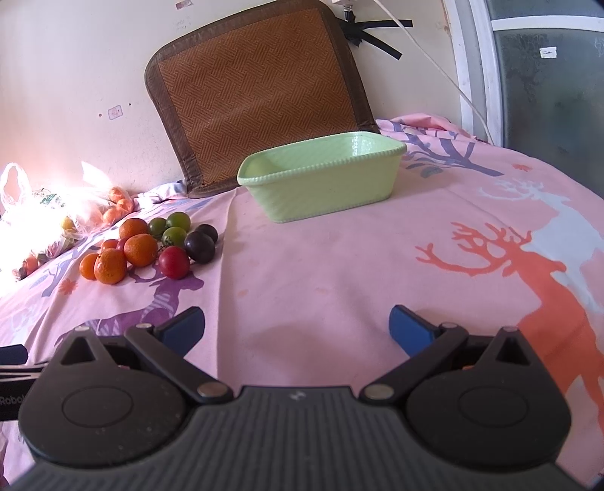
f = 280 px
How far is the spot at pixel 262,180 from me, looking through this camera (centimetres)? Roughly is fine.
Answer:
The camera is 24 cm from the spot at pixel 262,180.
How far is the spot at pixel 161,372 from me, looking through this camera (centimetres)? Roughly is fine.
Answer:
The camera is 6 cm from the spot at pixel 161,372.
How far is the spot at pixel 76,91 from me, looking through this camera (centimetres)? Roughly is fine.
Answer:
The camera is 40 cm from the spot at pixel 76,91.
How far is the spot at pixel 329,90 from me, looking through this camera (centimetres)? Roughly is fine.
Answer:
The camera is 47 cm from the spot at pixel 329,90.
